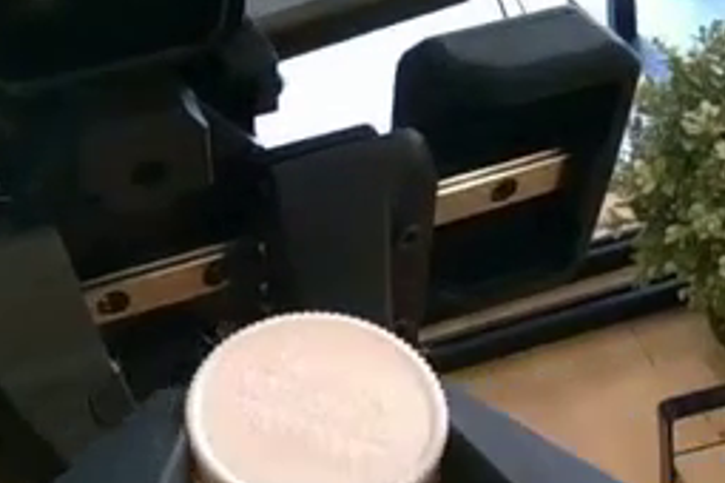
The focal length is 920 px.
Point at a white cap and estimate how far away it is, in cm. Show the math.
Pixel: (317, 404)
Opposite edges: (200, 468), (441, 392)
Span in the image = √((441 - 200)² + (468 - 392)²) = 253 px
Physical span ≈ 2.5 cm
Depth = focal length · physical span / span in the image = 920 · 2.5 / 253 = 9.1 cm
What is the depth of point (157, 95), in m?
0.155
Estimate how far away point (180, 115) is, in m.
0.152
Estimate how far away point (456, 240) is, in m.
0.185
